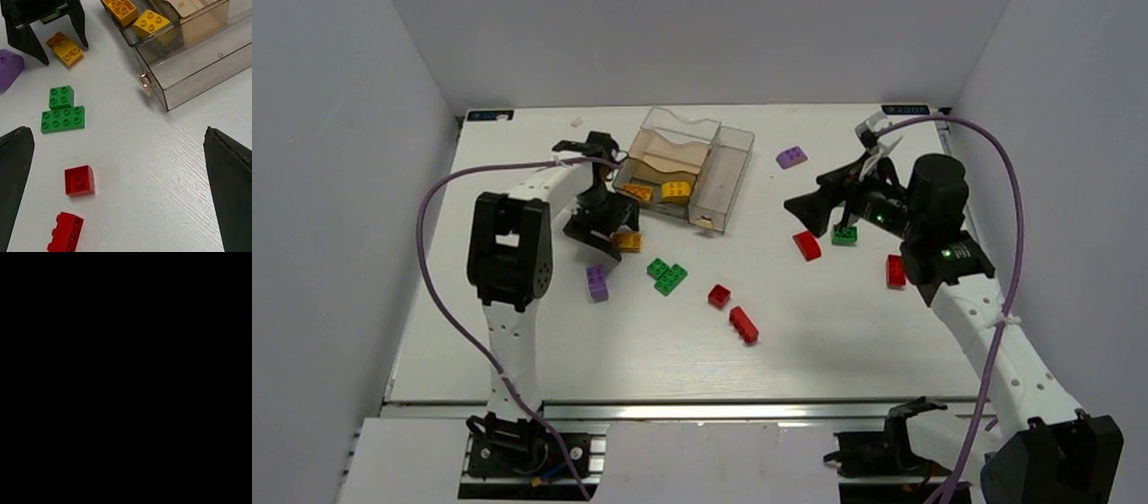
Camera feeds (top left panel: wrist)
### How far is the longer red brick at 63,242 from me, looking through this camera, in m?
0.370 m

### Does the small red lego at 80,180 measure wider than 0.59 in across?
yes

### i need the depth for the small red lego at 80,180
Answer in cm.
41.5 cm

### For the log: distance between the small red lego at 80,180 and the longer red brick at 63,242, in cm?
7.6 cm

